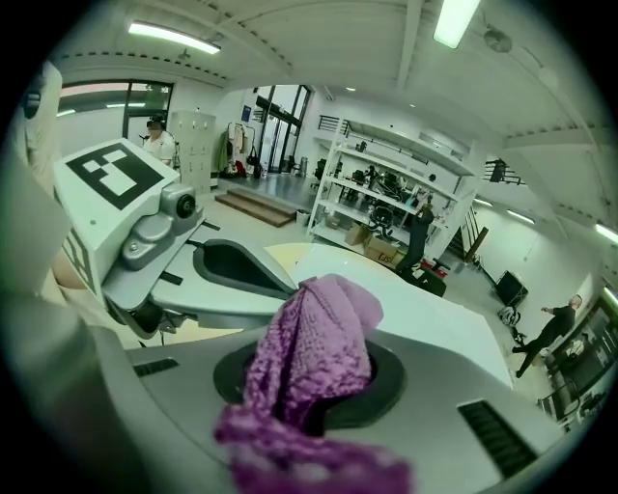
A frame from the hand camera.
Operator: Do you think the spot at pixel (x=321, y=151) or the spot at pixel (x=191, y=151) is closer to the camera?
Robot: the spot at pixel (x=191, y=151)
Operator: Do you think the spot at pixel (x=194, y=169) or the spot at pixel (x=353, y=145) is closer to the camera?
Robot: the spot at pixel (x=194, y=169)
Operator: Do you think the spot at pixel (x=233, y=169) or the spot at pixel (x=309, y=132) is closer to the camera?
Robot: the spot at pixel (x=233, y=169)
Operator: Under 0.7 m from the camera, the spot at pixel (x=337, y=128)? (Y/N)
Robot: N
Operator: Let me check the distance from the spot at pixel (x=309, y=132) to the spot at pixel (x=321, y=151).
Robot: 1.45 m
